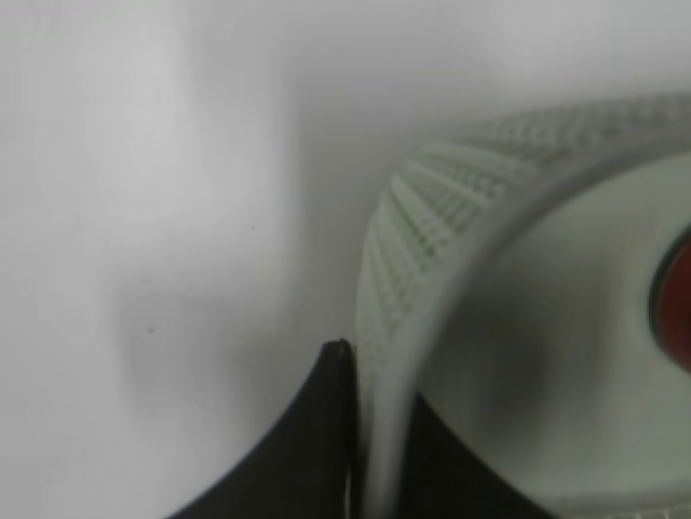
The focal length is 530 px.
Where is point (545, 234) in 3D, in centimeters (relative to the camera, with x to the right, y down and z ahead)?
(5.7, -0.3, 15.4)

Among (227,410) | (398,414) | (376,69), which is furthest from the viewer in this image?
(227,410)

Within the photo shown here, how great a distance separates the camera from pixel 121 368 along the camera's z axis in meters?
0.155

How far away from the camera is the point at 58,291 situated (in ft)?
0.480

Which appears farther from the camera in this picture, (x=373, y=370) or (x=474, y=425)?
(x=474, y=425)

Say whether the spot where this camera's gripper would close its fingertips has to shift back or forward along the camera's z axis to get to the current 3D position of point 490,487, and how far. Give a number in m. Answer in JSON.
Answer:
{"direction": "back", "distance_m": 0.052}

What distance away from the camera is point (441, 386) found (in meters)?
0.162

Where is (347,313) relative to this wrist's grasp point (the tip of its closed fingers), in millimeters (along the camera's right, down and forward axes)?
(-3, -12, 38)

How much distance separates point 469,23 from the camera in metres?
0.142

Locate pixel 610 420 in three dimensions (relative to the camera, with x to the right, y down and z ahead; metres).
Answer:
(0.084, 0.056, 0.171)

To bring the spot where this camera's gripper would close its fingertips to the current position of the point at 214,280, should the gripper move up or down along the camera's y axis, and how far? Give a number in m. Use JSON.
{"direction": "up", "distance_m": 0.022}

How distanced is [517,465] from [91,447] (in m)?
0.132

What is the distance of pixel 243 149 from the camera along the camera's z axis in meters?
0.142

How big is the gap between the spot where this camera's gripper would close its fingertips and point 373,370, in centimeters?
2.0

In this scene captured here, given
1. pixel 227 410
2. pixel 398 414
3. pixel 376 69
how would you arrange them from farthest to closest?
pixel 227 410 > pixel 376 69 > pixel 398 414

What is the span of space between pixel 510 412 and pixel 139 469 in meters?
0.116

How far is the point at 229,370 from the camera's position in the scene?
159 mm

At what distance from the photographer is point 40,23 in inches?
5.04

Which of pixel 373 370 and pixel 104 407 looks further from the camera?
pixel 104 407

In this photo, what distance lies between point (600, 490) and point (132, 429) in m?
0.152

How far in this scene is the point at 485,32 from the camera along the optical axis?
0.469ft

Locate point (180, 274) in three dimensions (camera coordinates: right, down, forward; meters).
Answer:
(-0.047, 0.008, 0.149)

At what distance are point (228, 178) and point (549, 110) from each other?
9.2 cm

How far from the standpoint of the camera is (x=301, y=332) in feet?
0.521

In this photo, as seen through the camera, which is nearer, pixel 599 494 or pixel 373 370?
pixel 373 370

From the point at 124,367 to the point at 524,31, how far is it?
0.146 m
